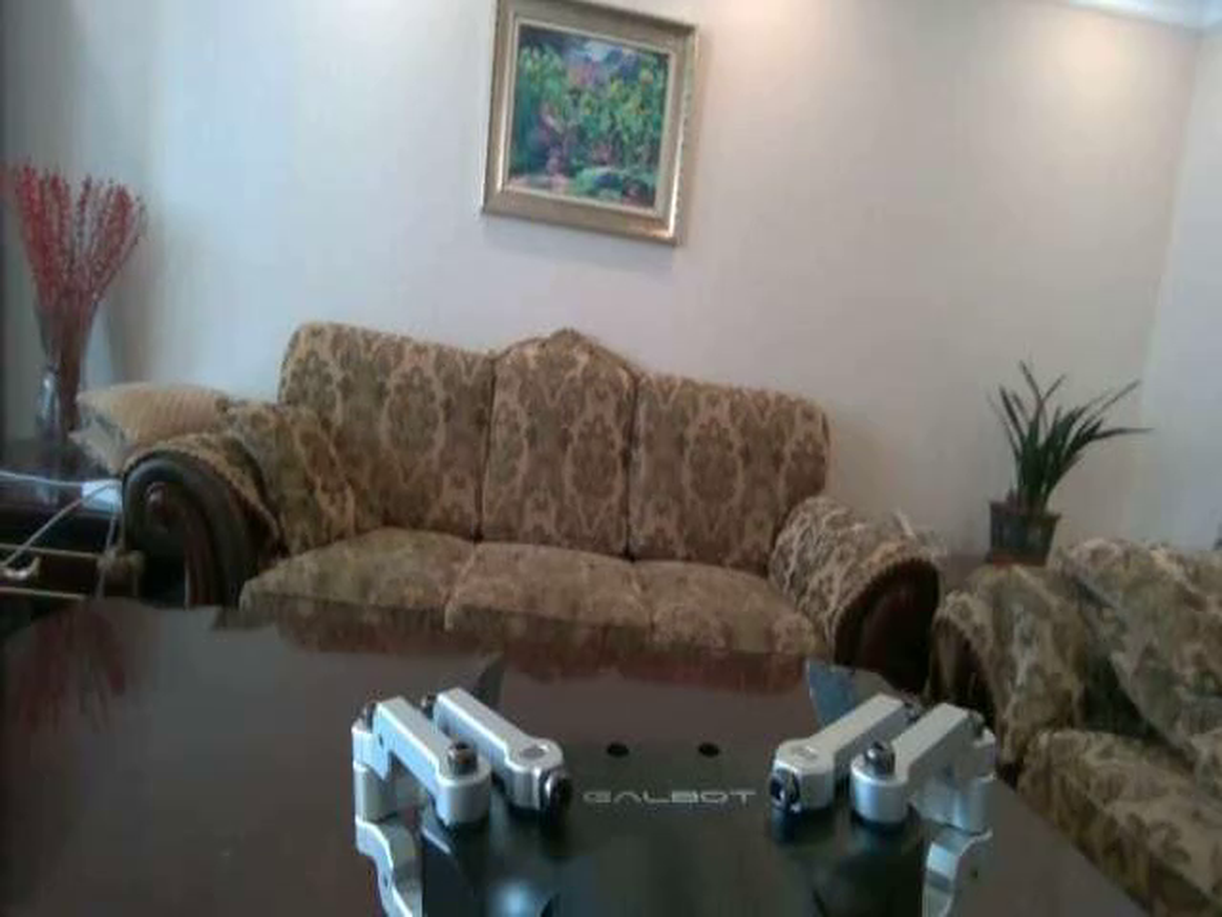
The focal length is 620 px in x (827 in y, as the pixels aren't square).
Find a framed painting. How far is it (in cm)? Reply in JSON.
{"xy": [592, 81], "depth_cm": 251.5}
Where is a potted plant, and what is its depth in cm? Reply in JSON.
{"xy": [1051, 438], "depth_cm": 254.6}
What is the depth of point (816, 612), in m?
1.881
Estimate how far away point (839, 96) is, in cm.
261.3
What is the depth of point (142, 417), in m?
2.008
